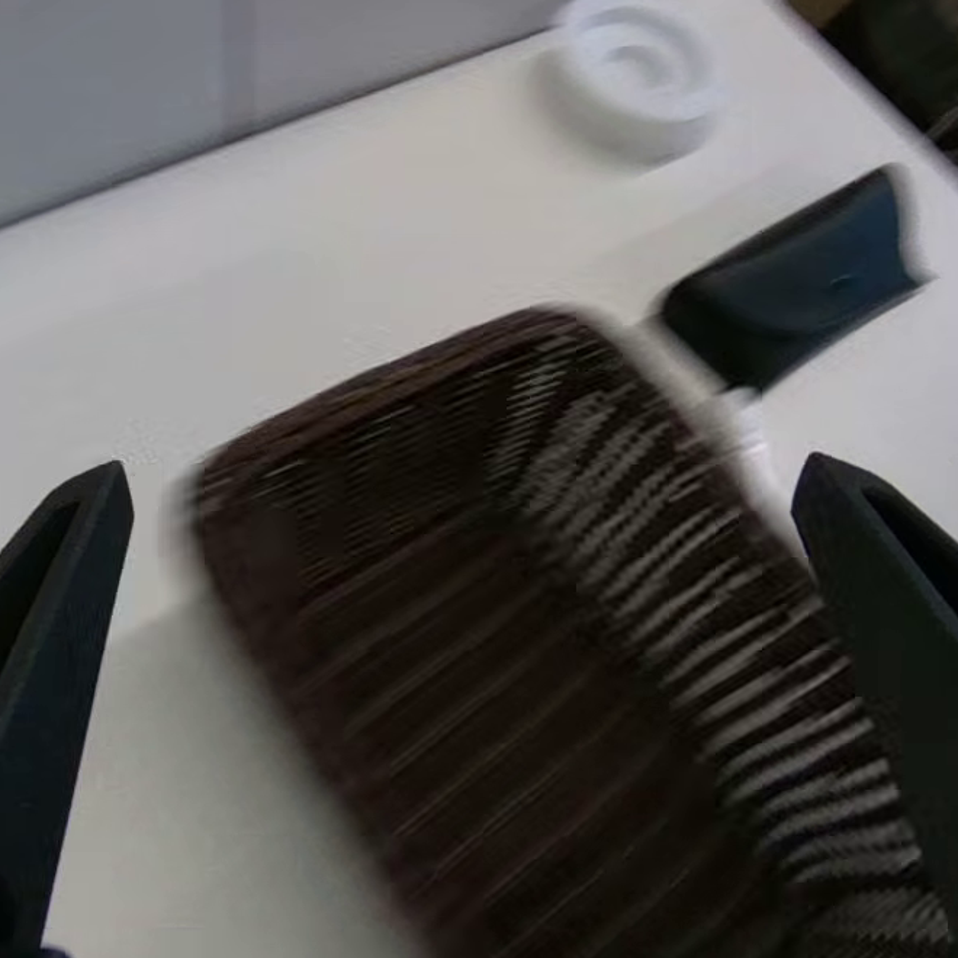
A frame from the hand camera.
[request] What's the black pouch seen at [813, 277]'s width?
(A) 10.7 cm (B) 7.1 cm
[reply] B
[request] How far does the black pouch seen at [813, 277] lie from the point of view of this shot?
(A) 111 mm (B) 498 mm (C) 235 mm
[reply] B
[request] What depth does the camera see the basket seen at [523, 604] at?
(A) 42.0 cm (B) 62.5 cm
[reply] A
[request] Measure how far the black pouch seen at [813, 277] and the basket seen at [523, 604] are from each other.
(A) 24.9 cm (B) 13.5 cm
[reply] A
